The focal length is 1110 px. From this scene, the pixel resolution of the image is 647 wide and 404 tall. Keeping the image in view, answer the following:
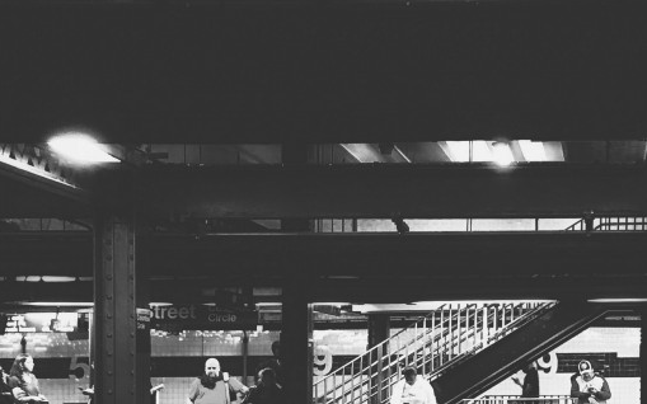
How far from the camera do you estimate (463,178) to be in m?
12.1

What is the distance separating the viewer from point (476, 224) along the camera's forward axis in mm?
21681

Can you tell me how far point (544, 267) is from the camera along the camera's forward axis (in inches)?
621

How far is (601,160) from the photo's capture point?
1391 centimetres

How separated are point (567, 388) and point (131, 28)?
19.5m

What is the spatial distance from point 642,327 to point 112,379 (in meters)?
13.5

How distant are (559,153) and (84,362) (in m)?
10.3

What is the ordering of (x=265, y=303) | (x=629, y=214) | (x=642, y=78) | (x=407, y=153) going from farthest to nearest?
(x=265, y=303) → (x=407, y=153) → (x=629, y=214) → (x=642, y=78)

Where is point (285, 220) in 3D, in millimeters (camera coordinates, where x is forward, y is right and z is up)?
(17586, -570, -290)

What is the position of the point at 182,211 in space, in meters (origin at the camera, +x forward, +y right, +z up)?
(12.50, -1.52, -0.11)

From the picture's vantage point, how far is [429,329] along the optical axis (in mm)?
19980

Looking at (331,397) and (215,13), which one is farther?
(331,397)

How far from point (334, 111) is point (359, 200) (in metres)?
5.78

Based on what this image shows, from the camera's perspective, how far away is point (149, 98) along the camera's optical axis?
6.94m

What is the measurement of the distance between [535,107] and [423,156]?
830 centimetres

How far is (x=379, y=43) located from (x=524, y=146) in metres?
7.55

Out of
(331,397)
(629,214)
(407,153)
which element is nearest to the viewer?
(629,214)

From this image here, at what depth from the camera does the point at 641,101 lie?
21.7 ft

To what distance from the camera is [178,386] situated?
25402 mm

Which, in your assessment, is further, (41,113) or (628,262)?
(628,262)

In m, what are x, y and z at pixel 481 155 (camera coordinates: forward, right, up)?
(15.01, 2.14, 0.63)

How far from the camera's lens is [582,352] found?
24.8 meters

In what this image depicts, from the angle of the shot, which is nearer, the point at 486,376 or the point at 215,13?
the point at 215,13
